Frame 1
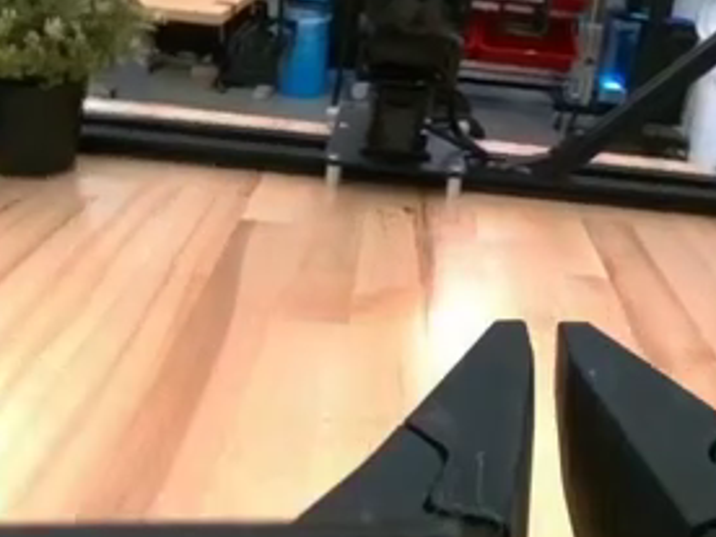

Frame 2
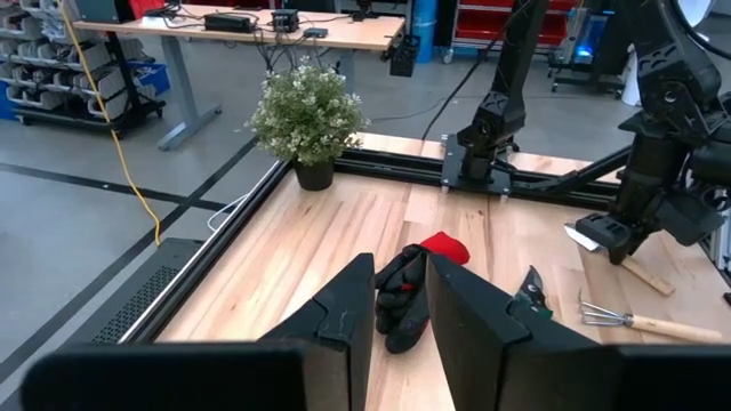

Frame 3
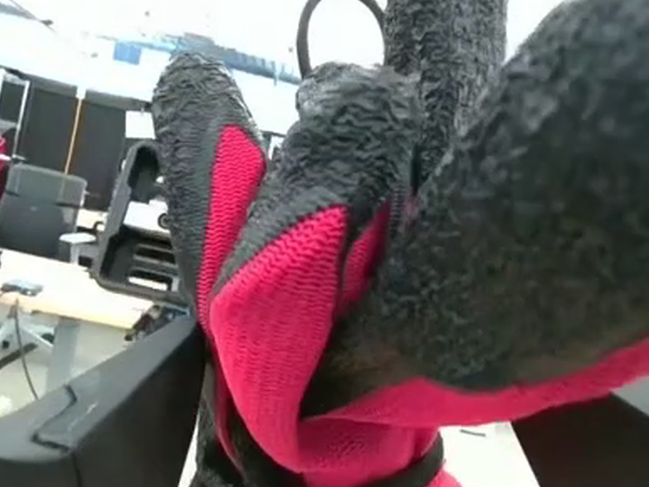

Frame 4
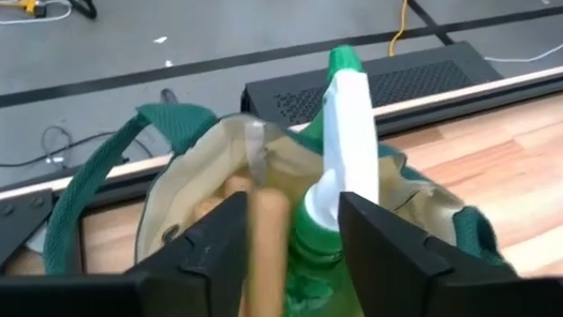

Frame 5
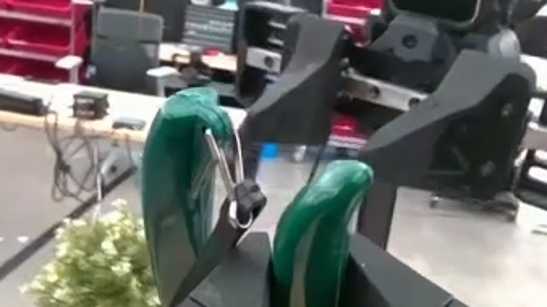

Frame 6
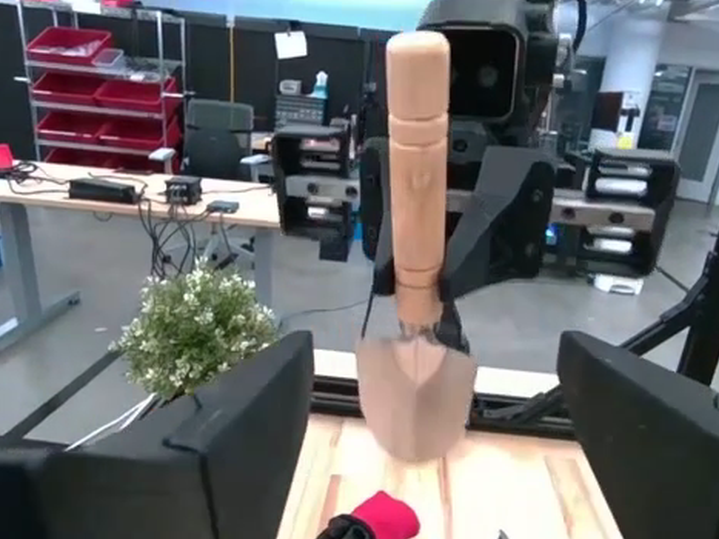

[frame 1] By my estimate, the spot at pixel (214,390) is 44.3 cm from the camera.
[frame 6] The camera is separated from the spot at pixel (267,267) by 279.2 cm.
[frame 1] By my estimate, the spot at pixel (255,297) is 54.0 cm from the camera.
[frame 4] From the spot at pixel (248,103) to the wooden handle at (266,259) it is 48.4 cm.
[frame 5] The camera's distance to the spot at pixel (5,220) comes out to 283.7 cm.
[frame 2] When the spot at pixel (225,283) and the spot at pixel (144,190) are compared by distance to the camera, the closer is the spot at pixel (225,283).
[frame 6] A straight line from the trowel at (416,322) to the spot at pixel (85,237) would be 443.0 cm long.
